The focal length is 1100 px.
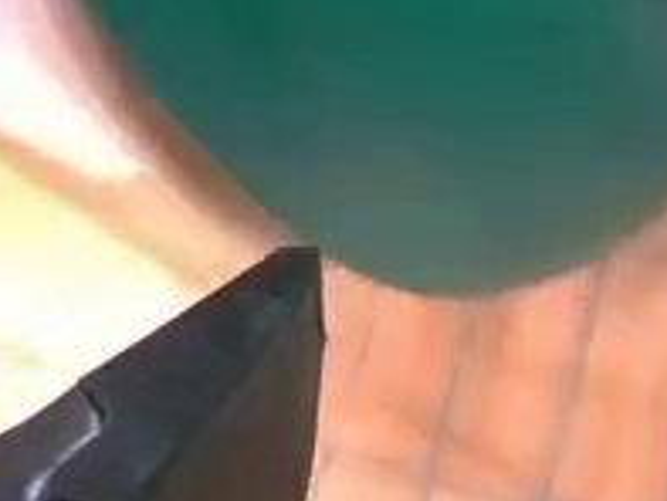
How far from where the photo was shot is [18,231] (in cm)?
35.3

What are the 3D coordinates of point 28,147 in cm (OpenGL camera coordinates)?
(-9.5, 3.4, -36.3)

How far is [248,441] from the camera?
3.30 inches

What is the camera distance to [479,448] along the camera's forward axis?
10.66 inches

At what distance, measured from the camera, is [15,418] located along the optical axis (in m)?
0.33

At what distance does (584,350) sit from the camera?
10.56 inches

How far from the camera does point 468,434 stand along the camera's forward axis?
0.897 ft

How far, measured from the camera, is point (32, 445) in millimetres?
71

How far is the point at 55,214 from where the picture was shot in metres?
0.35

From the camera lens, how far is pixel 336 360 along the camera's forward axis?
0.967 ft

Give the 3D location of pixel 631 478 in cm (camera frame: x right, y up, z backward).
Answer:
(6.8, -5.2, -25.3)
